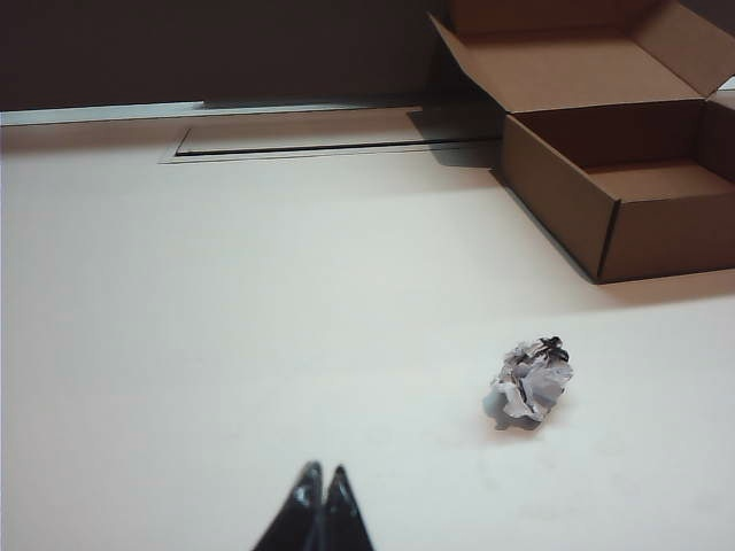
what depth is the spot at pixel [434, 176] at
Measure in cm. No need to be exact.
I'd estimate 52 centimeters.
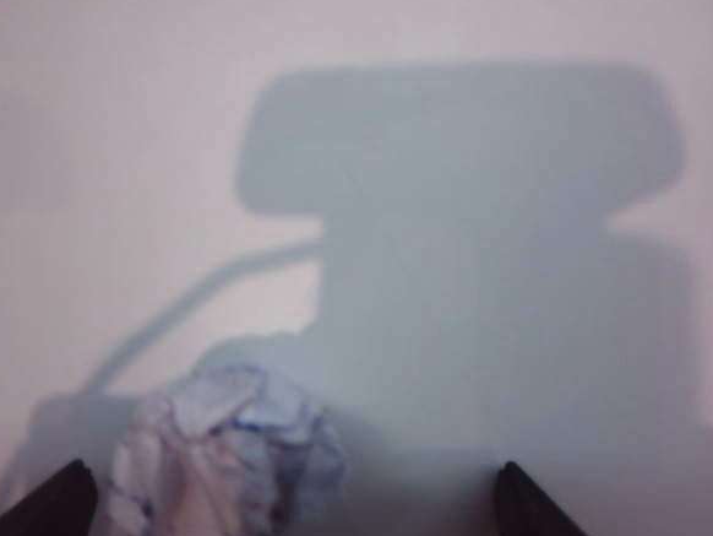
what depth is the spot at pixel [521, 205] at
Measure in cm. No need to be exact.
I'd estimate 11 centimeters.
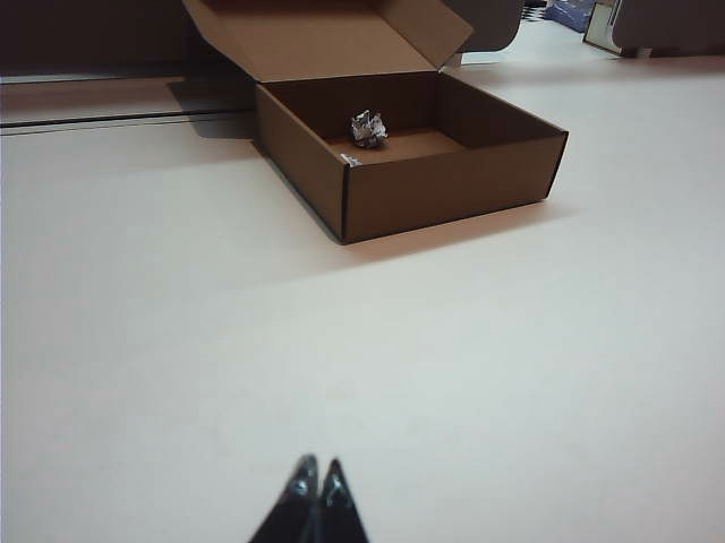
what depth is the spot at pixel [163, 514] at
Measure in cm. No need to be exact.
I'd estimate 21 centimeters.
